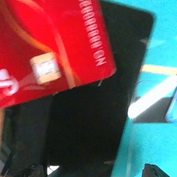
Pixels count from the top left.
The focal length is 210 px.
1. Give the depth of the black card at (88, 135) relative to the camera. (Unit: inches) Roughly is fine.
4
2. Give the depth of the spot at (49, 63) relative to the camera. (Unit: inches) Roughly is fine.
3
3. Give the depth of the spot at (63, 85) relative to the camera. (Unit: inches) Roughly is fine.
3
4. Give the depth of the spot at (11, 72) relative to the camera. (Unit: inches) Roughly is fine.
3
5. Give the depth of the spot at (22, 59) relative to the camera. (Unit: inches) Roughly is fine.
3
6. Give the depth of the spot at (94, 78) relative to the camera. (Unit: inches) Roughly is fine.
4
